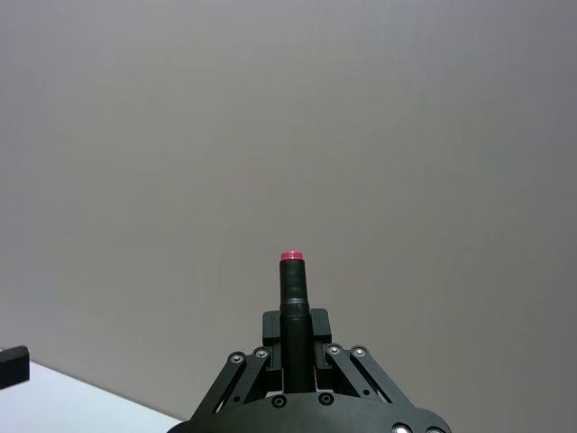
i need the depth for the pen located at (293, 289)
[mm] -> Its depth is about 156 millimetres.
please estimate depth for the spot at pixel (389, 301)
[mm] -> Estimated at 321 millimetres.
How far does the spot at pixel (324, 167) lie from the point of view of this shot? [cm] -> 32 centimetres, roughly.
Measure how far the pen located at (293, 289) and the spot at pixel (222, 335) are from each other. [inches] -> ~10 inches
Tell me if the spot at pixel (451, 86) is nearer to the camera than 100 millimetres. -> No.
